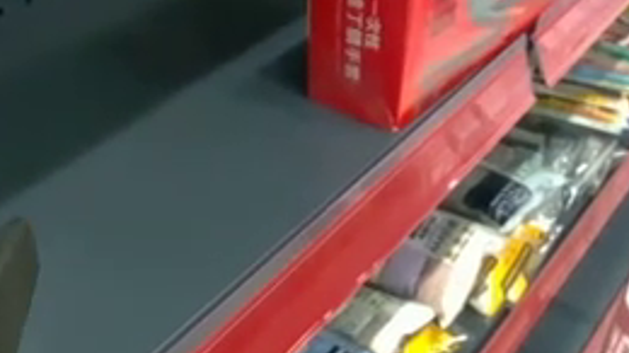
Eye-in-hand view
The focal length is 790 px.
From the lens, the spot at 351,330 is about 858 mm away.
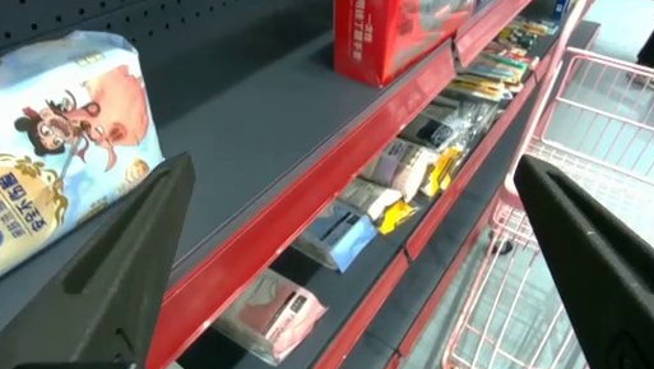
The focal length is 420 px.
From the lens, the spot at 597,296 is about 92 mm away.
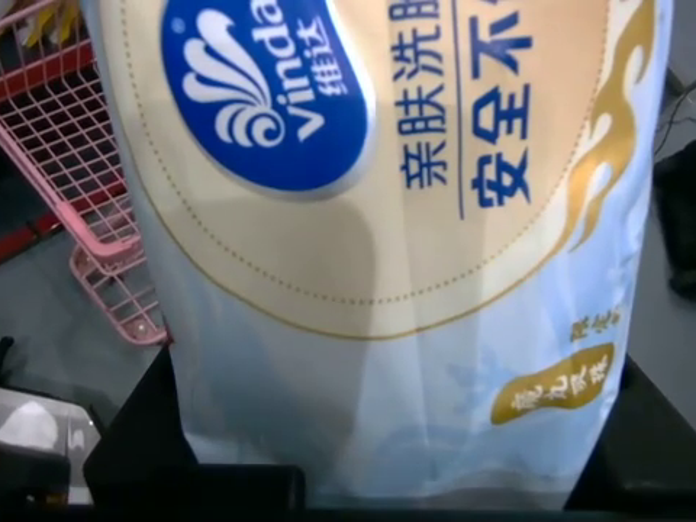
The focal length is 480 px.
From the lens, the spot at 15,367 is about 1059 mm away.
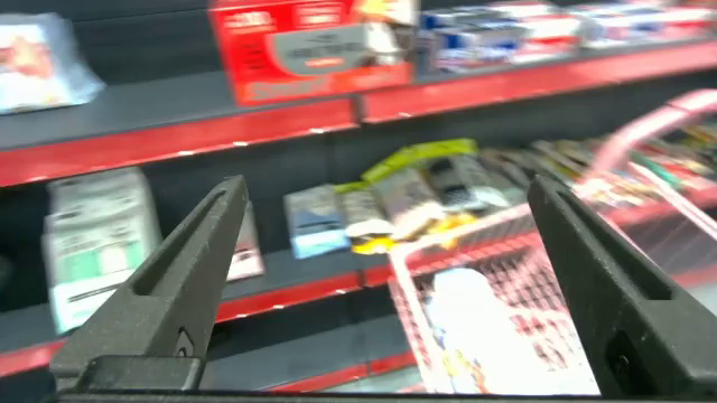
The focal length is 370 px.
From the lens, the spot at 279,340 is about 1101 mm away.
